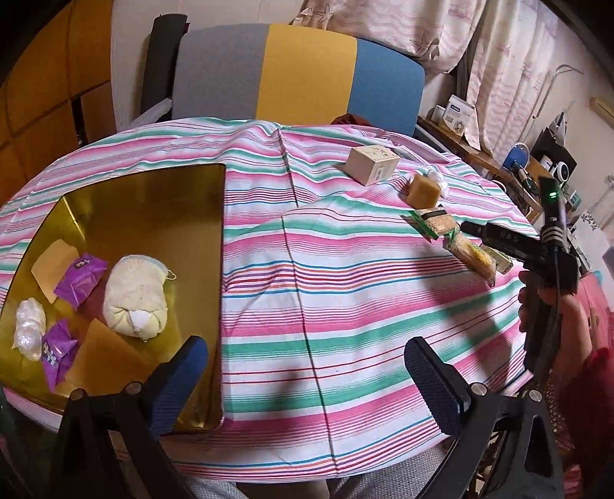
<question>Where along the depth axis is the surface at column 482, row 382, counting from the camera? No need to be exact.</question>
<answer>192 mm from the camera.</answer>
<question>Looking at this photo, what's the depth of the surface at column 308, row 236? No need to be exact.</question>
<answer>Maybe 260 mm.</answer>
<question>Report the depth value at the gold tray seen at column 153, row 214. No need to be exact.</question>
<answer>The camera is 258 mm from the gold tray seen at column 153, row 214.</answer>
